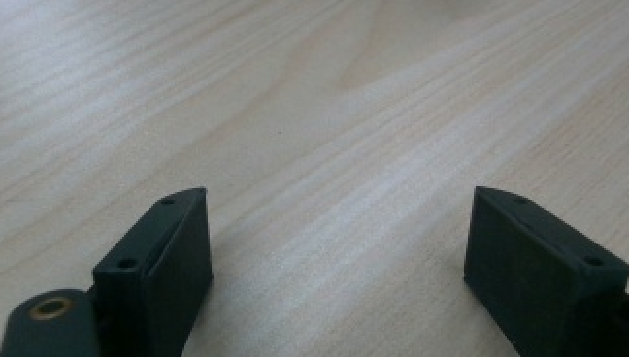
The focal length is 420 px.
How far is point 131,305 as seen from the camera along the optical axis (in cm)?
6.4

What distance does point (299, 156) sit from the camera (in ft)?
0.415

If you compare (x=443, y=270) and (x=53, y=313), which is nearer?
(x=53, y=313)

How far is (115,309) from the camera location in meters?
0.064

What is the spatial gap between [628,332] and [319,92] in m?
0.104

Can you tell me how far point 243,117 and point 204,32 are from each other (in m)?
0.043

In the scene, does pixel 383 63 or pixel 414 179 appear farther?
pixel 383 63

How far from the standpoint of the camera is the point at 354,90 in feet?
0.463

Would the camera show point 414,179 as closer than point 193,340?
No

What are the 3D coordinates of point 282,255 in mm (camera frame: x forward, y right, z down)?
(110, -8, 20)

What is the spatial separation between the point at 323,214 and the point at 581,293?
0.066 m

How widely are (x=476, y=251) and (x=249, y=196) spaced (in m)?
0.061

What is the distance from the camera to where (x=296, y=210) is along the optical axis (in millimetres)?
117

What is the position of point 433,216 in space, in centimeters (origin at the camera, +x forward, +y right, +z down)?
(11.7, 3.3, 1.1)

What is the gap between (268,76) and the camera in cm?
14.3

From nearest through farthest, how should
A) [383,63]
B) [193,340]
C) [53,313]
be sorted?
[53,313] → [193,340] → [383,63]

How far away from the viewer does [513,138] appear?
5.21 inches

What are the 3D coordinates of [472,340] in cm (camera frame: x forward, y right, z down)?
(10.0, 3.8, 3.9)

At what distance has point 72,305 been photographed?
0.204ft

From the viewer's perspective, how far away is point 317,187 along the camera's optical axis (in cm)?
12.1

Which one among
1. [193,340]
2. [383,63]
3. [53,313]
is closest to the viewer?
[53,313]
